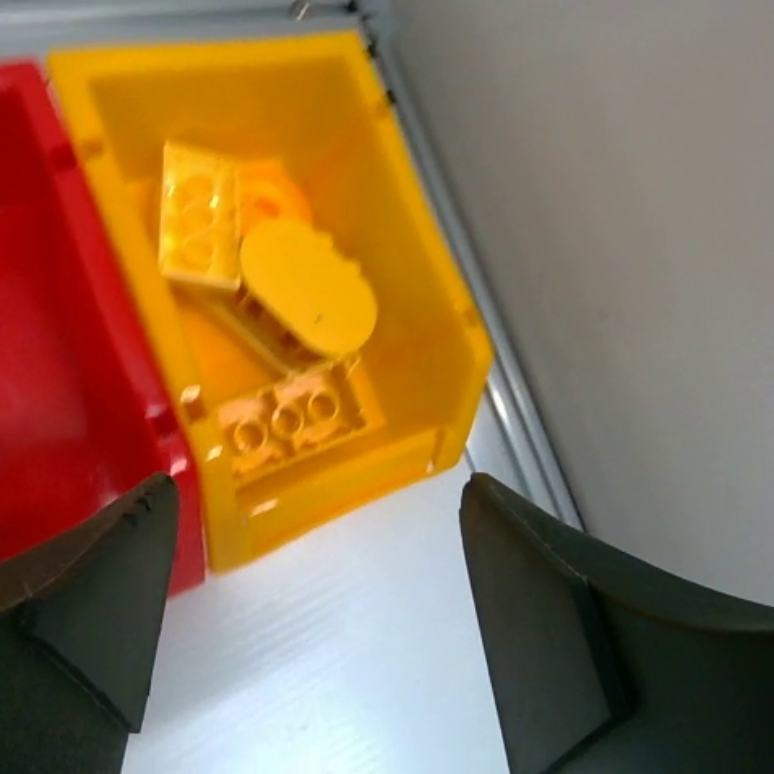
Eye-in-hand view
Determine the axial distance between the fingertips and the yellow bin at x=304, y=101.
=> Approx. 7.3 inches
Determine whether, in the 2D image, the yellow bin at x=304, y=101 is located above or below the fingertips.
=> Above
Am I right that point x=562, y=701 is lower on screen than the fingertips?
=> Yes
